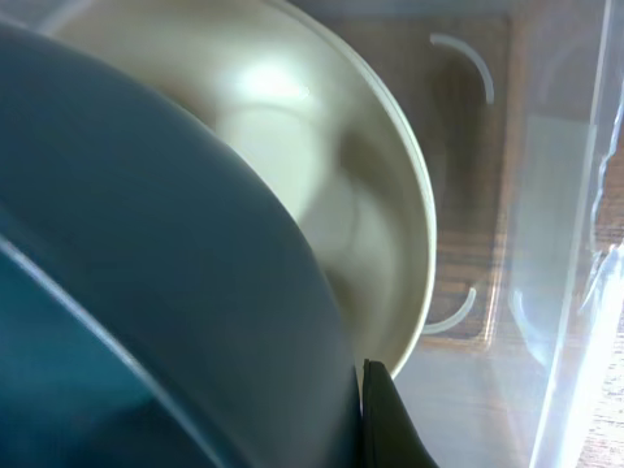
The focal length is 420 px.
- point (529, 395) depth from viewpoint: 8.6 in
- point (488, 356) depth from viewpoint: 8.6 in
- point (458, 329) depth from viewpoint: 8.6 in
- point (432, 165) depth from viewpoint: 7.8 in
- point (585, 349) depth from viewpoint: 8.0 in
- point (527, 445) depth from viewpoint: 9.0 in
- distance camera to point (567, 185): 7.2 in
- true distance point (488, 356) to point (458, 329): 0.9 in
